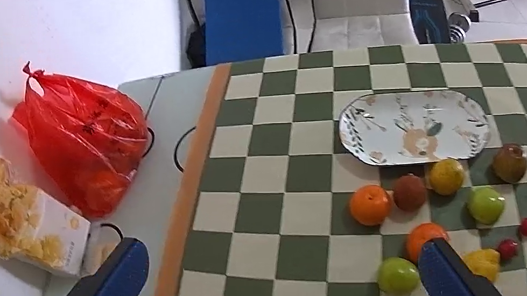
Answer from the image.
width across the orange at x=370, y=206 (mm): 59
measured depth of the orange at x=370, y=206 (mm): 459
